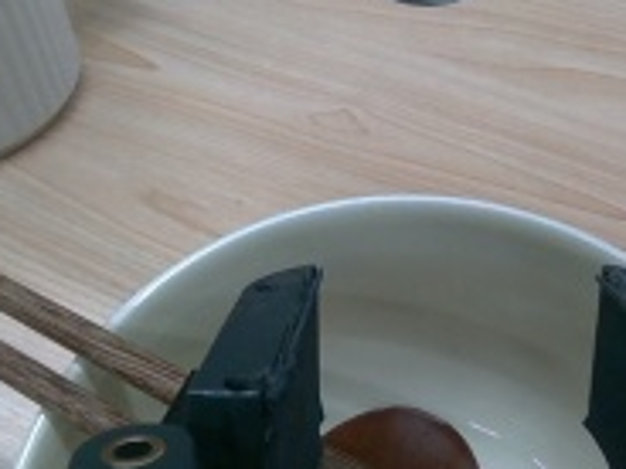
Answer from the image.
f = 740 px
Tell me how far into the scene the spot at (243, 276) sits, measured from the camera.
The camera is 135 mm from the spot at (243, 276).
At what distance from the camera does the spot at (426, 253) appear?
145 mm or so.
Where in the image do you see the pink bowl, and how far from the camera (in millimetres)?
The camera can't see the pink bowl from here.
